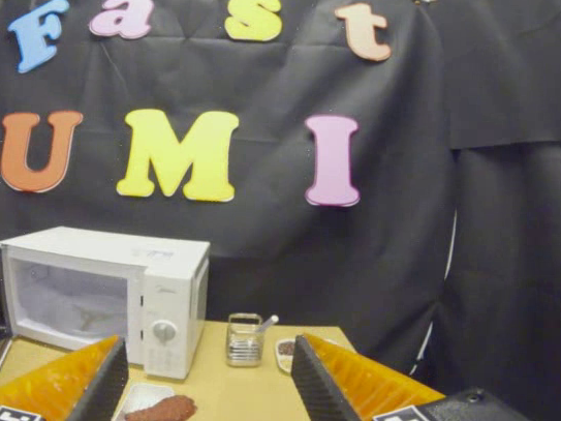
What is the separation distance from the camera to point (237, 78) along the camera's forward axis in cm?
96.7

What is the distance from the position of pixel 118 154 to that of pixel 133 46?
0.440 meters

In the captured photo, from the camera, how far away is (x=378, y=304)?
1.007m

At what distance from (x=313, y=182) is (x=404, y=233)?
13.77 inches

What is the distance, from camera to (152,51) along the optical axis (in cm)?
92.4

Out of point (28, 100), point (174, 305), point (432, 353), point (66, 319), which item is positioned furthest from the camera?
point (432, 353)

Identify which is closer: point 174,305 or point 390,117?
point 174,305

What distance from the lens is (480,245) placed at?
35.06 inches

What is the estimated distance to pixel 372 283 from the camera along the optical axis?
1004mm

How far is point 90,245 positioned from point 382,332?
92.7 cm

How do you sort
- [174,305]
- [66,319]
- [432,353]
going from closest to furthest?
[174,305] → [66,319] → [432,353]

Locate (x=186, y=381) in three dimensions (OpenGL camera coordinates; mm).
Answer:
(-152, -355, -516)

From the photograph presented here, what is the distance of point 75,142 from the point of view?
34.82 inches

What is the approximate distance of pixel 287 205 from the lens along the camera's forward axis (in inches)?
38.26

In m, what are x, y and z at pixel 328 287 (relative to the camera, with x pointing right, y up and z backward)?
(0.152, -0.260, -0.987)

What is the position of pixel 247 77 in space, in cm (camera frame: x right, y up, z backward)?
(-8.5, 47.5, -97.1)

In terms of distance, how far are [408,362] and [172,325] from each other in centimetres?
93.7

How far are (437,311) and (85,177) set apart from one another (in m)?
1.270

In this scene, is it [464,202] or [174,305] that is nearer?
[174,305]

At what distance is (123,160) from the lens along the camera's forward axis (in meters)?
0.915

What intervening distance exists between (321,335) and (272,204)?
0.438m

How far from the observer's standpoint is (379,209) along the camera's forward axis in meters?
1.008
